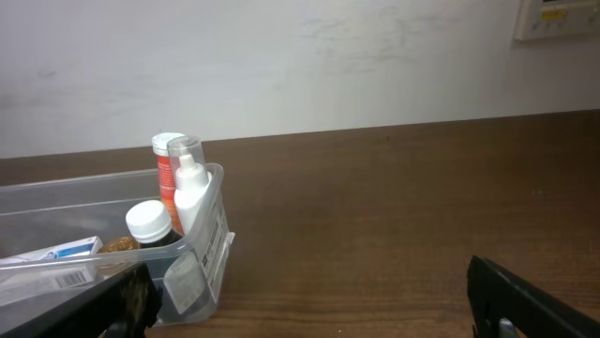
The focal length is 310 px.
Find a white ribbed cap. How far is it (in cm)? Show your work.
Position in the image: (146, 217)
Edges: (139, 203), (157, 239)
Span in pixels = √((157 - 139)² + (239 - 203)²) = 40 px
True span ≈ 3.2 cm
Distance = focal length · true span / span in pixels = 310 · 3.2 / 40 = 24.8 cm
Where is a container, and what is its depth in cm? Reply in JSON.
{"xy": [59, 214], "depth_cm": 33.9}
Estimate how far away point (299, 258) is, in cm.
32.9
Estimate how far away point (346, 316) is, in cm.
26.4
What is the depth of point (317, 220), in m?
0.382
